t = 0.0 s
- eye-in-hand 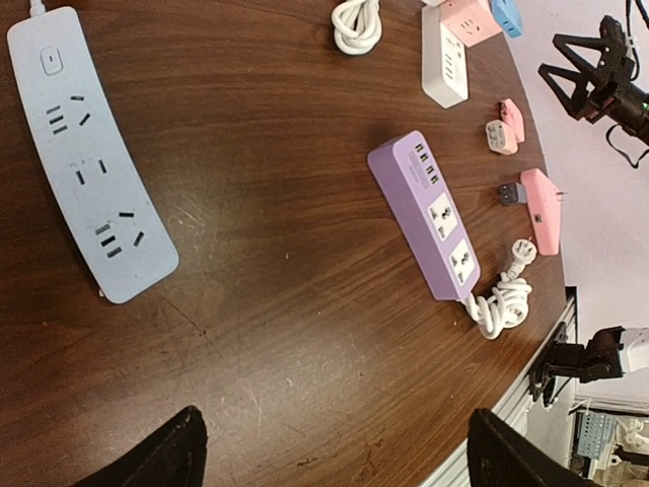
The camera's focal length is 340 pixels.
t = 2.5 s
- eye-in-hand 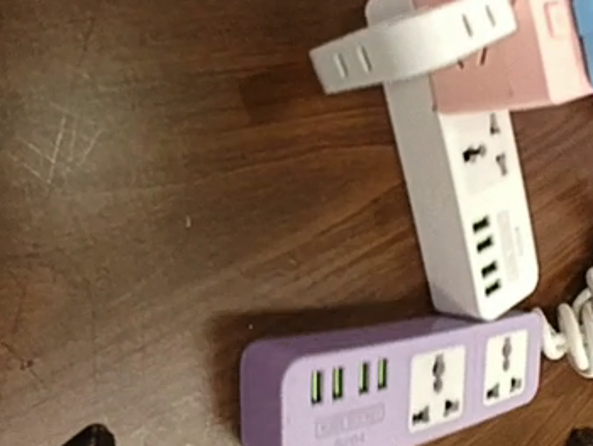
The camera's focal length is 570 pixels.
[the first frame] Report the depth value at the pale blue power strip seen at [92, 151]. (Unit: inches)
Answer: Somewhere near 5.4 in.
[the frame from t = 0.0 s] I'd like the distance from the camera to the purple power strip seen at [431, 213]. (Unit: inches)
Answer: 11.0 in from the camera.
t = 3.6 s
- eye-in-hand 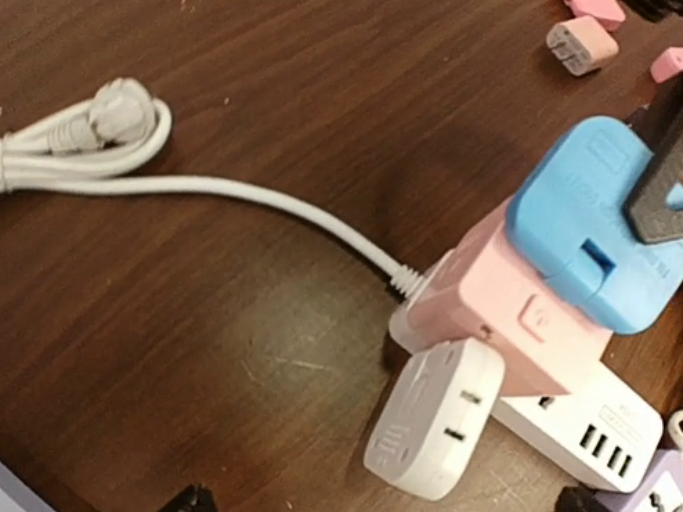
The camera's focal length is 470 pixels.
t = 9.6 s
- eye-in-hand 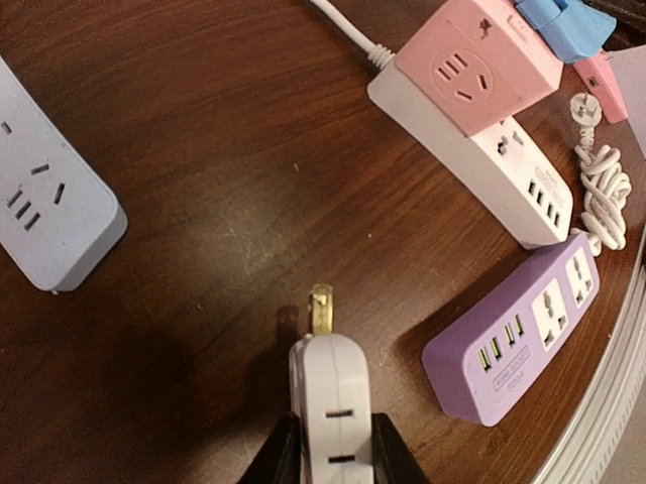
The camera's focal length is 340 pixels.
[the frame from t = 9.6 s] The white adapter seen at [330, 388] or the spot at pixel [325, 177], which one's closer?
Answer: The nearer one is the white adapter seen at [330, 388].
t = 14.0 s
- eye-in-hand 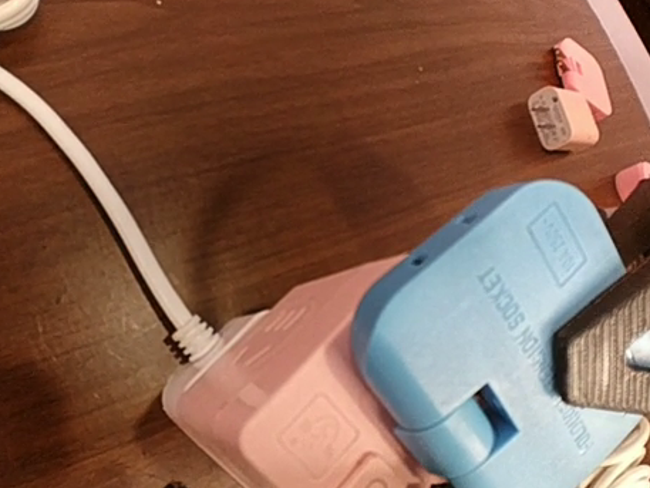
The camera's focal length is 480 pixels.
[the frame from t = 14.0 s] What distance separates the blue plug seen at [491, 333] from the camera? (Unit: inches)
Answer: Roughly 3.1 in from the viewpoint.
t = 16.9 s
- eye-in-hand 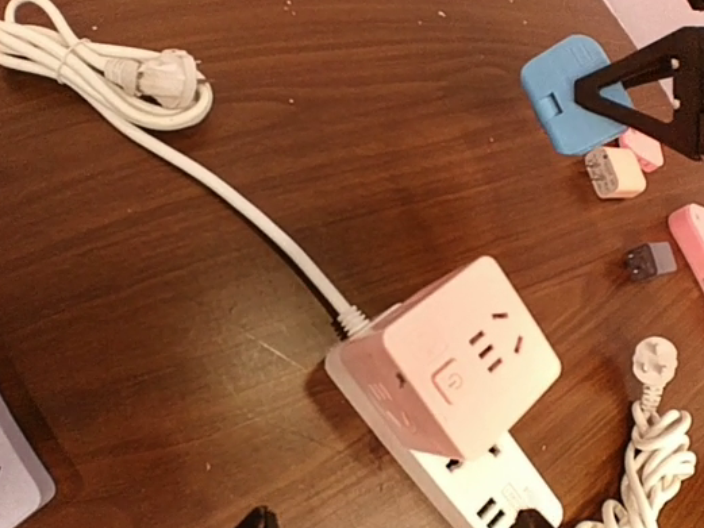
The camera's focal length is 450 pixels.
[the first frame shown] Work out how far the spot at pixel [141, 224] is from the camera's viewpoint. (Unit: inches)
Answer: Estimated at 5.9 in.
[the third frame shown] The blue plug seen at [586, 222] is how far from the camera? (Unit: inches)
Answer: 5.1 in.
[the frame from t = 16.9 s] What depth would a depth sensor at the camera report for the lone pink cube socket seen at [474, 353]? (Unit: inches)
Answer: It's about 6.2 in away.
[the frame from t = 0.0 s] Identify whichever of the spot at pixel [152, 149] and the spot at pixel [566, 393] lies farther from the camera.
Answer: Probably the spot at pixel [566, 393].
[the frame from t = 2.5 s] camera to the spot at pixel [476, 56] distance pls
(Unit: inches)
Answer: The spot at pixel [476, 56] sits about 7.8 in away.
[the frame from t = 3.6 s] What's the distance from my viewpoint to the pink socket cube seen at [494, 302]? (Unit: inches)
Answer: Approximately 5.6 in.
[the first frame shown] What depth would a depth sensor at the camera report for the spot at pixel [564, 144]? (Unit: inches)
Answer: 22.8 in, roughly.
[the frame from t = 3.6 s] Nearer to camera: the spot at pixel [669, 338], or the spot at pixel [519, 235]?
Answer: That's the spot at pixel [519, 235].
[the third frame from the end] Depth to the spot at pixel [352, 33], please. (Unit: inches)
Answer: 6.9 in.
